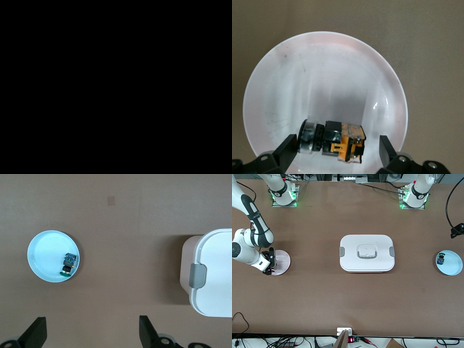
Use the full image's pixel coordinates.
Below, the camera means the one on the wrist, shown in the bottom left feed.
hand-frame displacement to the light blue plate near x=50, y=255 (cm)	18.3 to the left, 4.0 up and 40.3 forward
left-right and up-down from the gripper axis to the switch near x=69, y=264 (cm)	10.8 to the left and 1.5 up
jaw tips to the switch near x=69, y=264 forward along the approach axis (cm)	37.0
